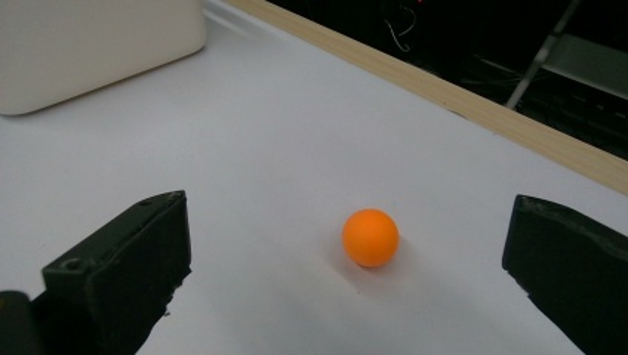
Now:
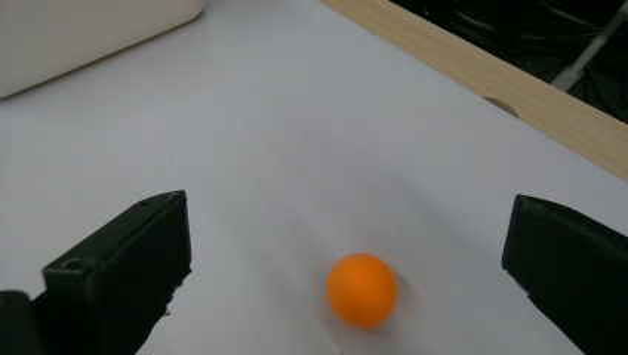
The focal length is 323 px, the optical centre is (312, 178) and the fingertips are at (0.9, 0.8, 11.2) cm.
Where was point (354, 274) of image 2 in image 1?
[366, 222]
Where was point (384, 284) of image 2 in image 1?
[389, 230]
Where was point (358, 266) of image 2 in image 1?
[368, 216]
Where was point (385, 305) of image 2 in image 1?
[391, 247]
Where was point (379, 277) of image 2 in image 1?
[386, 225]
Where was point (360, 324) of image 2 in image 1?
[372, 263]
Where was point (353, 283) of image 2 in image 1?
[365, 229]
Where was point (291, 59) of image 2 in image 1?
[285, 82]
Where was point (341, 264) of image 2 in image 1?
[353, 217]
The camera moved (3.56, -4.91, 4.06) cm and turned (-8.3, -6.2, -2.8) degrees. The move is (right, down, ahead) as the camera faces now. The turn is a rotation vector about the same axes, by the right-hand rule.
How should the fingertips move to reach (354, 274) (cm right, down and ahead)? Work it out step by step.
Same point in image 1: (366, 222)
Lens distortion: small
Corrected for the turn = (366, 222) rotated by (8.3, 6.2, 2.8) degrees = (401, 179)
Parallax in y = 179 − 274 = -95 px
Pixels from centre = 179 − 178 = 1 px
Depth = (focal length × move down − pixels from centre × move ahead) ÷ parallax = (323 × (-4.91) − 1 × 4.06) ÷ (-95) = (-1585.93 − 4.06) ÷ (-95) = -1589.99 ÷ (-95) = 16.7 cm
Right of the camera = (x − centre x) × depth ÷ focal length = (354 − 312) × 16.7 ÷ 323 = 2.2 cm
Down from the camera = (y − centre y) × depth ÷ focal length = (274 − 178) × 16.7 ÷ 323 = 5.0 cm
Offset = (right, down, depth) − fingertips = (2.2, 5.0, 16.7) − (0.9, 0.8, 11.2) = (1.3, 4.2, 5.5) cm
Between the fingers? no
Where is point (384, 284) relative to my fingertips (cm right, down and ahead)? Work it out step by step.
Same point in image 1: (389, 230)
Lens distortion: small
Corrected for the turn = (389, 230) rotated by (8.3, 6.2, 2.8) degrees = (424, 188)
Parallax in y = 188 − 284 = -96 px
Pixels from centre = 188 − 178 = 10 px
Depth = (focal length × move down − pixels from centre × move ahead) ÷ parallax = (323 × (-4.91) − 10 × 4.06) ÷ (-96) = (-1585.93 − 40.6) ÷ (-96) = -1626.53 ÷ (-96) = 16.9 cm
Right of the camera = (x − centre x) × depth ÷ focal length = (384 − 312) × 16.9 ÷ 323 = 3.8 cm
Down from the camera = (y − centre y) × depth ÷ focal length = (284 − 178) × 16.9 ÷ 323 = 5.5 cm
Offset = (right, down, depth) − fingertips = (3.8, 5.5, 16.9) − (0.9, 0.8, 11.2) = (2.9, 4.7, 5.7) cm
Between the fingers? no
